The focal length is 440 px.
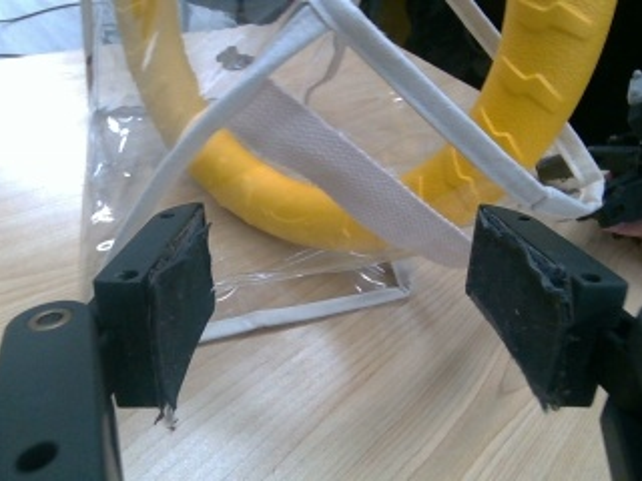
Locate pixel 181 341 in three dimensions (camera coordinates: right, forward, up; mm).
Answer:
(-28, 87, -20)

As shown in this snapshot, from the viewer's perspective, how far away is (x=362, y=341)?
0.866 feet

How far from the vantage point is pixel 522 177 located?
162 millimetres

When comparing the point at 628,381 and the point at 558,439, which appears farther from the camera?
the point at 558,439

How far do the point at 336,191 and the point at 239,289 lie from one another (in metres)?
0.122

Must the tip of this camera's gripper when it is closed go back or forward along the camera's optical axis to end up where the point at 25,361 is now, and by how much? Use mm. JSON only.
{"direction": "back", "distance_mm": 46}

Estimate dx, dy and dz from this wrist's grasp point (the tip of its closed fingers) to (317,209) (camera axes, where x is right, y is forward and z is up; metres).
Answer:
(-0.005, 0.131, 0.012)

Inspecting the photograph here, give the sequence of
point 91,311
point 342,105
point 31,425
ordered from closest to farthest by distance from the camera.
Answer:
point 31,425, point 91,311, point 342,105

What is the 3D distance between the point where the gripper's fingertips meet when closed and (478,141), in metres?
0.075

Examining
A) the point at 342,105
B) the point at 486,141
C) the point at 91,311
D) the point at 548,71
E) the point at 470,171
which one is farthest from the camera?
the point at 342,105

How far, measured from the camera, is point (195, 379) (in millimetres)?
227

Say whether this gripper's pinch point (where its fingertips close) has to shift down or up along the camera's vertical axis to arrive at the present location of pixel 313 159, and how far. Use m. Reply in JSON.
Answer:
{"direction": "up", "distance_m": 0.026}

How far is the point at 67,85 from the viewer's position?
0.395 metres

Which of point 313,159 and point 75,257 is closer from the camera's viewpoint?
point 313,159

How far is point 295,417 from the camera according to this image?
224mm

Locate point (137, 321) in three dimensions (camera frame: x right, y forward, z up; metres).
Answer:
(-0.032, 0.074, -0.014)

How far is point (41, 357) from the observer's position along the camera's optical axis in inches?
2.47

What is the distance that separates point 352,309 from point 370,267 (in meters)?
0.039

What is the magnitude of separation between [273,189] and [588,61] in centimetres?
16.2

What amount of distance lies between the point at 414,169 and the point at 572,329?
16.3 centimetres

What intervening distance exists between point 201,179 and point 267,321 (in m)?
0.100

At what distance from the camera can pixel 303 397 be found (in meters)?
0.232

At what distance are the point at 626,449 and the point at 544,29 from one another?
0.522 feet

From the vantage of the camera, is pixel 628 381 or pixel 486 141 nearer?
pixel 628 381

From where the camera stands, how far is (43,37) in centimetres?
183.0

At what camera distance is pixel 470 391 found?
255mm

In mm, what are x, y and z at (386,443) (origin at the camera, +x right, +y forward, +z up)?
(33, 224, -105)
